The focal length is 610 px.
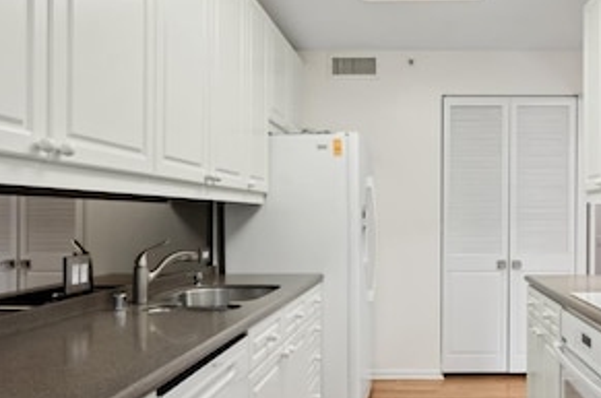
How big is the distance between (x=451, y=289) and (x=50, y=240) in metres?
3.06

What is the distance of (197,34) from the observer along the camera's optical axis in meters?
2.56

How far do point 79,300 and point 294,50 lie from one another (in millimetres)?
2701

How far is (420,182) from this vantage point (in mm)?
4591

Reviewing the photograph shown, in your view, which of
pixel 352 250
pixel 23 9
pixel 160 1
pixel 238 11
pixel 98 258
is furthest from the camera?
pixel 352 250

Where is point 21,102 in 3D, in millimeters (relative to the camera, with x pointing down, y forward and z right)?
(-206, 1500, -582)

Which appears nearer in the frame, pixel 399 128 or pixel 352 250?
pixel 352 250

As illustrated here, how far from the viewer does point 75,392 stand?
1290 millimetres

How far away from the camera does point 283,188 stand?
12.3 feet

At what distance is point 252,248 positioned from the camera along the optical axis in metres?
3.79

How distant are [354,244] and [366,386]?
3.20ft

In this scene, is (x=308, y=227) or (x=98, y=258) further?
(x=308, y=227)

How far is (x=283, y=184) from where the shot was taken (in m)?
3.76

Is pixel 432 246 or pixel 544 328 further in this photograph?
pixel 432 246

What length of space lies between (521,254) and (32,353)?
3.58 meters

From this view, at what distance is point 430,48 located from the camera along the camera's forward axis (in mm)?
4566

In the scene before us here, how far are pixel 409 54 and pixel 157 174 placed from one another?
9.76 feet

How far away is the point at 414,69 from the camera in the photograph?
4628 millimetres

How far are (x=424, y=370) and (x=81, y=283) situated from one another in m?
2.86

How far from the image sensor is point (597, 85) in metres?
2.95

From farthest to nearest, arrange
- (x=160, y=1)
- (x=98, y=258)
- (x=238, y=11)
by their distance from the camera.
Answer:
(x=238, y=11)
(x=98, y=258)
(x=160, y=1)

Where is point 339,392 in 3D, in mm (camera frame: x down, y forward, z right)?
(1157, 3611, 250)

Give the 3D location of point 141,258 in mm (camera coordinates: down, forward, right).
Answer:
(243, 2595, -598)
